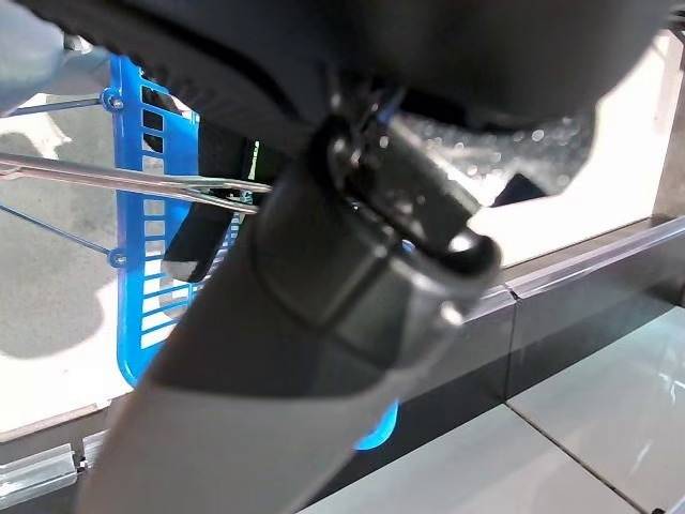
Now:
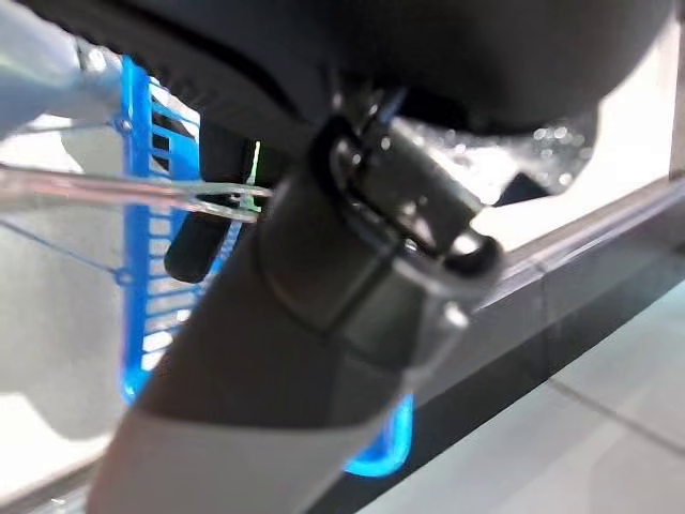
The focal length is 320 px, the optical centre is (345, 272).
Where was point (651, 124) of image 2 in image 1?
[642, 168]
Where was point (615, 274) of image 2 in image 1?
[584, 309]
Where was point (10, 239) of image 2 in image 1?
out of view
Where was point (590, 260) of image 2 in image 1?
[562, 293]
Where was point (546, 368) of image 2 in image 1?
[505, 391]
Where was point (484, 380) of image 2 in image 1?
[445, 395]
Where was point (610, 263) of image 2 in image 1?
[581, 298]
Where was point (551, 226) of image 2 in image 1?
[532, 254]
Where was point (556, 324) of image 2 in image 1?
[520, 351]
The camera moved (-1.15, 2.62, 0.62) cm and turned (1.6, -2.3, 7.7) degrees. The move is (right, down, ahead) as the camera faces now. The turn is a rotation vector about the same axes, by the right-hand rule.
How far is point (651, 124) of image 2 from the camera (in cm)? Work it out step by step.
In image 1: (642, 168)
Lens distortion: small
Corrected for the turn = (642, 168) rotated by (-1.6, 2.3, -7.7) degrees = (647, 133)
Shift in y = 133 - 124 = 9 px, too small to triangulate
Estimated depth ≈ 92.2 cm
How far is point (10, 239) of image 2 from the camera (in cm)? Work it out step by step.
In image 1: out of view, so can't triangulate
Estimated depth ≈ 42.6 cm
